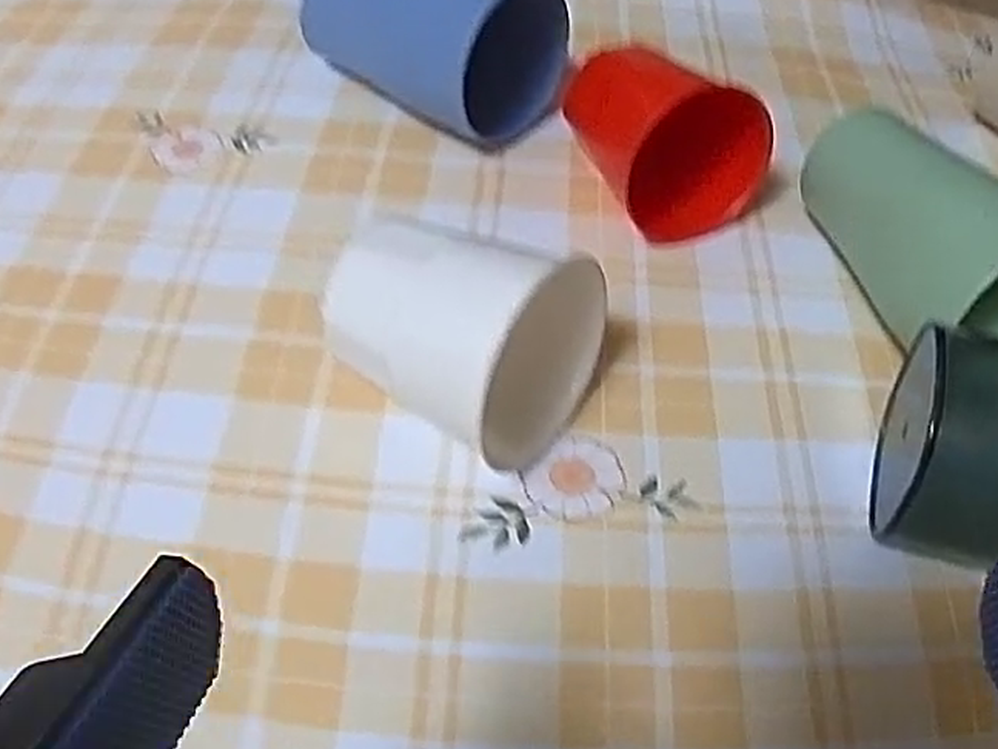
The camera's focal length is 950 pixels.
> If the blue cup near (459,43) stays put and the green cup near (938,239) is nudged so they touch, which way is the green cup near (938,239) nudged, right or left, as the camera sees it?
left
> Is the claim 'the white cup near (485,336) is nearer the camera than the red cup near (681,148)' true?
yes
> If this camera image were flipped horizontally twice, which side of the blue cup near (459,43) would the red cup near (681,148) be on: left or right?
right
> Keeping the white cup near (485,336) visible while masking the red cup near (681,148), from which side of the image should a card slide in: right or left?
right
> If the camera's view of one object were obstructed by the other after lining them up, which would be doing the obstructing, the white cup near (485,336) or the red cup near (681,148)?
the white cup
